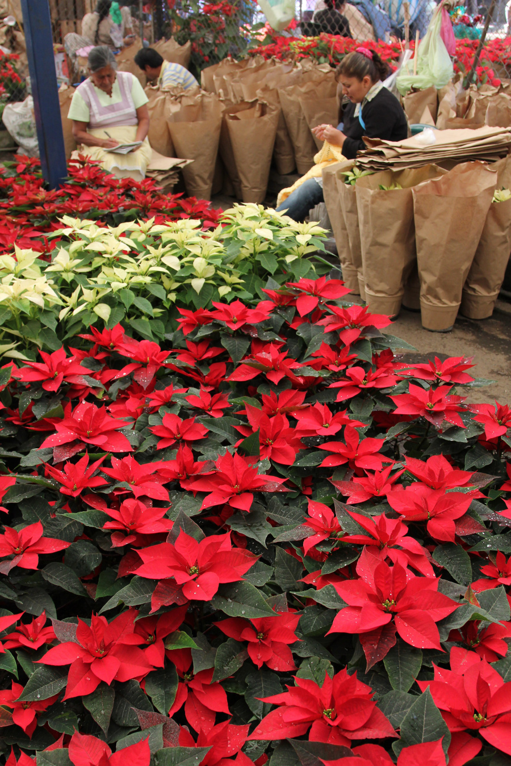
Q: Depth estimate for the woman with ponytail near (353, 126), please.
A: 3.44 meters
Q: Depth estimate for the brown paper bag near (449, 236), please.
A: 2.73 meters
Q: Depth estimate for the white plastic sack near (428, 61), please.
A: 3.81 meters
